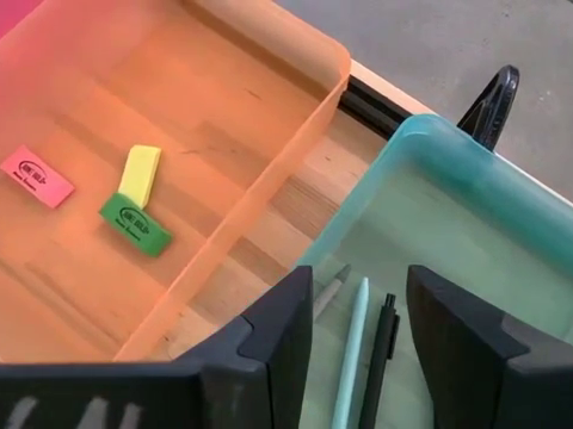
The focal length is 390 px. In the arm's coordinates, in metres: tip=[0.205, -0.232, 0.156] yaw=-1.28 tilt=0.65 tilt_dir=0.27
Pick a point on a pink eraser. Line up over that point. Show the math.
Pink eraser: at (23, 166)
Spot straight below the gripper: (339, 311)
Gap right in the image ≈ -0.228 m
Gap up in the image ≈ 0.099 m
Image right, in the arm's axes = (cos(yaw), sin(yaw)) = (cos(-1.28), sin(-1.28)) = (0.287, -0.958)
Image up, in the arm's axes = (-sin(yaw), cos(yaw)) = (0.958, 0.287)
Move = gap right * image right + gap up * image up = -0.228 * (0.287, -0.958) + 0.099 * (0.958, 0.287) = (0.029, 0.247) m
New position = tip + move = (0.205, -0.232) + (0.029, 0.247) = (0.234, 0.015) m
Distance to move = sqrt(0.029^2 + 0.247^2) = 0.249 m
Already lined up (within 0.02 m)? 0.249 >= 0.02, so no
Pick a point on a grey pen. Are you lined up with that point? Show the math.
Grey pen: at (330, 291)
Spot straight below the gripper: (339, 311)
Gap right in the image ≈ -0.006 m
Gap up in the image ≈ 0.013 m
Image right, in the arm's axes = (cos(yaw), sin(yaw)) = (cos(-1.28), sin(-1.28)) = (0.287, -0.958)
Image up, in the arm's axes = (-sin(yaw), cos(yaw)) = (0.958, 0.287)
Move = gap right * image right + gap up * image up = -0.006 * (0.287, -0.958) + 0.013 * (0.958, 0.287) = (0.011, 0.009) m
New position = tip + move = (0.205, -0.232) + (0.011, 0.009) = (0.216, -0.223) m
Distance to move = sqrt(0.011^2 + 0.009^2) = 0.014 m
Lined up (within 0.02 m)? 0.014 < 0.02, so yes
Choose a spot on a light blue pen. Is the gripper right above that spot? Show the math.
Light blue pen: at (362, 298)
Spot straight below the gripper: (339, 311)
Gap right in the image ≈ 0.016 m
Gap up in the image ≈ 0.009 m
Image right, in the arm's axes = (cos(yaw), sin(yaw)) = (cos(-1.28), sin(-1.28)) = (0.287, -0.958)
Image up, in the arm's axes = (-sin(yaw), cos(yaw)) = (0.958, 0.287)
Move = gap right * image right + gap up * image up = 0.016 * (0.287, -0.958) + 0.009 * (0.958, 0.287) = (0.013, -0.013) m
New position = tip + move = (0.205, -0.232) + (0.013, -0.013) = (0.218, -0.245) m
Distance to move = sqrt(0.013^2 + (-0.013)^2) = 0.018 m
Lined up (within 0.02 m)? 0.018 < 0.02, so yes
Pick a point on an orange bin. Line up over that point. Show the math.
Orange bin: at (203, 78)
Spot straight below the gripper: (339, 311)
Gap right in the image ≈ -0.109 m
Gap up in the image ≈ 0.180 m
Image right, in the arm's axes = (cos(yaw), sin(yaw)) = (cos(-1.28), sin(-1.28)) = (0.287, -0.958)
Image up, in the arm's axes = (-sin(yaw), cos(yaw)) = (0.958, 0.287)
Move = gap right * image right + gap up * image up = -0.109 * (0.287, -0.958) + 0.180 * (0.958, 0.287) = (0.141, 0.156) m
New position = tip + move = (0.205, -0.232) + (0.141, 0.156) = (0.346, -0.076) m
Distance to move = sqrt(0.141^2 + 0.156^2) = 0.210 m
Already lined up (within 0.02 m)? 0.210 >= 0.02, so no
